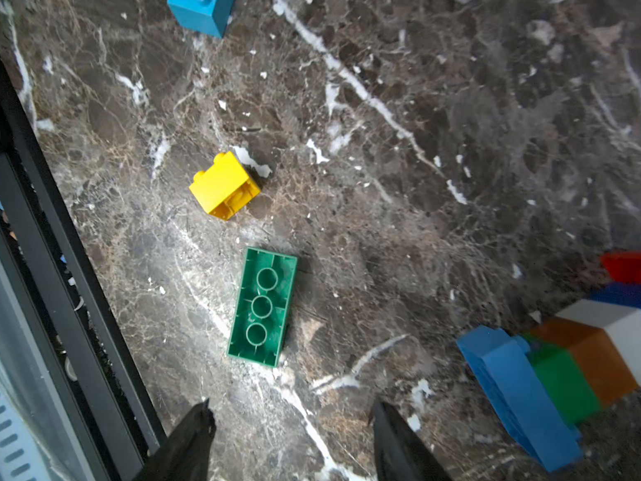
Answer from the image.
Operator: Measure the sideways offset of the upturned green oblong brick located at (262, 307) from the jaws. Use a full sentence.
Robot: Seen from the wrist camera, the upturned green oblong brick located at (262, 307) is offset from the fingertips by 18 millimetres left.
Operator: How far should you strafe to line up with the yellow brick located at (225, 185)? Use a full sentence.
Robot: The horizontal offset in the image from the tool tip to the yellow brick located at (225, 185) is 38 millimetres left.
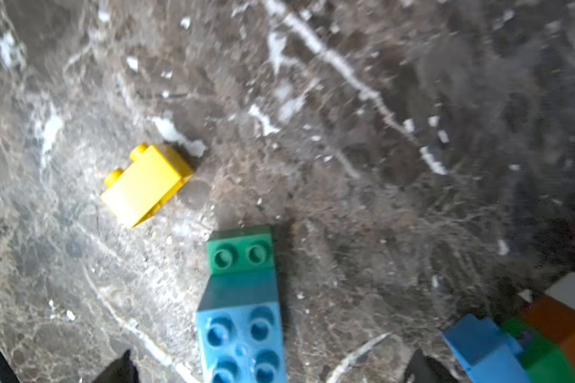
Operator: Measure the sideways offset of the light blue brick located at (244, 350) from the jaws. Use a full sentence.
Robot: Seen from the wrist camera, the light blue brick located at (244, 350) is offset from the fingertips by 11 millimetres left.
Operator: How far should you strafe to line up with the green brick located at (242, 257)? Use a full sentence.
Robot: The horizontal offset in the image from the tool tip to the green brick located at (242, 257) is 15 millimetres left.
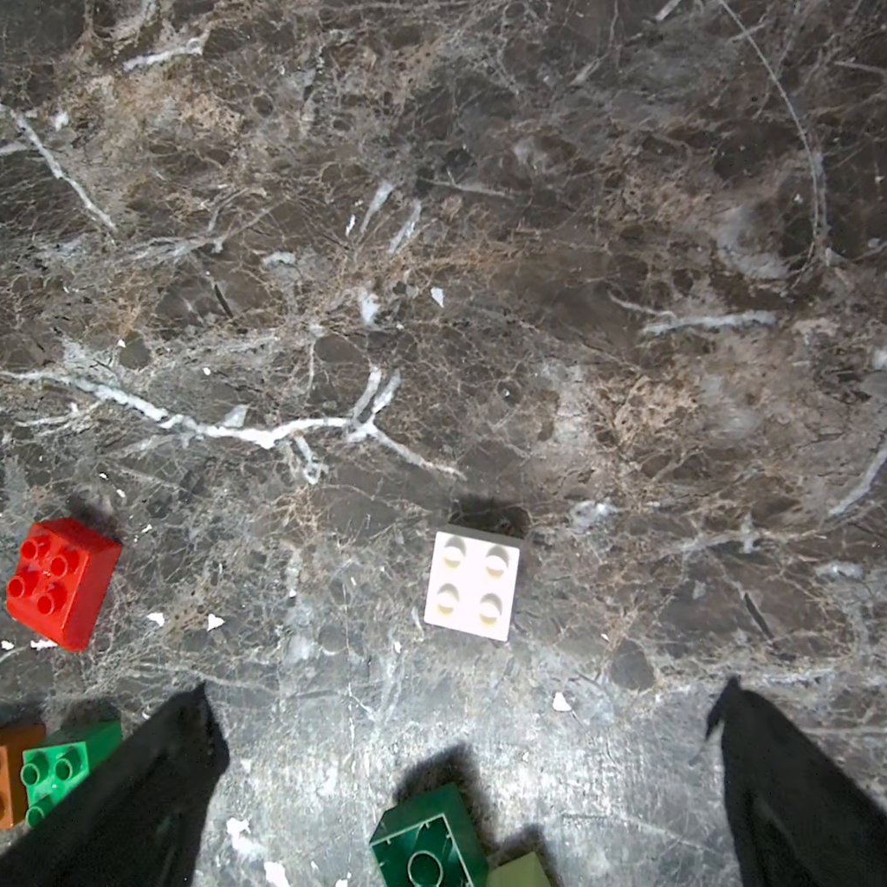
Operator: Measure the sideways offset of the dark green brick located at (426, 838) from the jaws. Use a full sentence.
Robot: Seen from the wrist camera, the dark green brick located at (426, 838) is offset from the fingertips by 13 millimetres left.
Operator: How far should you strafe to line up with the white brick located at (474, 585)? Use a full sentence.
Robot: The horizontal offset in the image from the tool tip to the white brick located at (474, 585) is 4 millimetres right.
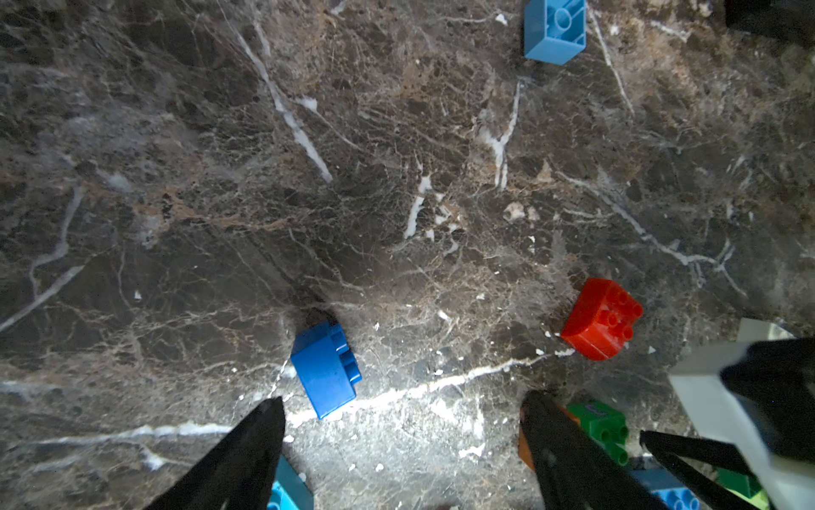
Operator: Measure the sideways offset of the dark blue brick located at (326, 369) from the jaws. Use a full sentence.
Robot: Seen from the wrist camera, the dark blue brick located at (326, 369) is offset from the fingertips by 34 millimetres left.
